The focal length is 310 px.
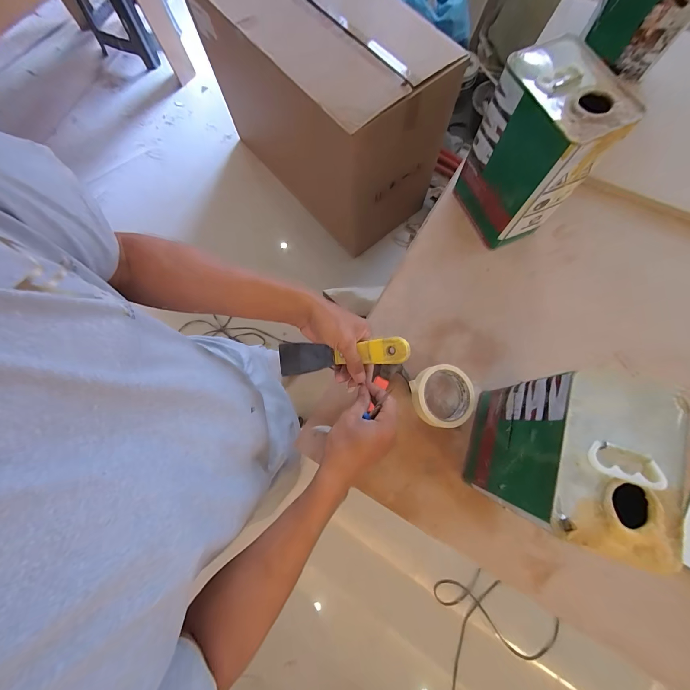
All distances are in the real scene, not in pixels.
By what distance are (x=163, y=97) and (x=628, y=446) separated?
2372 mm

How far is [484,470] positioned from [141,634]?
1.287ft

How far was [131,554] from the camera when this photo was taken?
0.174 meters

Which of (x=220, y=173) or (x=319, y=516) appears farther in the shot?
(x=220, y=173)

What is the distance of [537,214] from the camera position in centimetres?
49.7

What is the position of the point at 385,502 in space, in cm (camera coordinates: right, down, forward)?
(6.2, 24.0, 47.5)

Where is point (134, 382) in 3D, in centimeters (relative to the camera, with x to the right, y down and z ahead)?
(-14.9, 2.6, 22.0)

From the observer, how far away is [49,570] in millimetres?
144

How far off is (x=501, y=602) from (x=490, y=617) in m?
0.060

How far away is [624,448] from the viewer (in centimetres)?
28.2

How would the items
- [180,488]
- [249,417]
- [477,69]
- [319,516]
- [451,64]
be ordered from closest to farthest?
1. [180,488]
2. [319,516]
3. [249,417]
4. [451,64]
5. [477,69]

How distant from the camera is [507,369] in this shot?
1.723ft

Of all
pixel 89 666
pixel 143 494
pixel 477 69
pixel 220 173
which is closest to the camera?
pixel 89 666

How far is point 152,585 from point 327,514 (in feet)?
0.614

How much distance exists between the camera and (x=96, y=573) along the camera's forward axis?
0.157 m

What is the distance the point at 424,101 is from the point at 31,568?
3.805 feet

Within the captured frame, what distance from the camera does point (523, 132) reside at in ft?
1.372

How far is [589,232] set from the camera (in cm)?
56.3

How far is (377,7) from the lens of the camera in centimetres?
105.2

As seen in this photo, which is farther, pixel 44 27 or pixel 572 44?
pixel 44 27

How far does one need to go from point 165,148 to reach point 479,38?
158.9 centimetres

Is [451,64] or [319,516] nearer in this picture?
[319,516]

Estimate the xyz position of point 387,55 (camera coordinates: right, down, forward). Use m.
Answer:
(0.121, -0.832, 0.895)
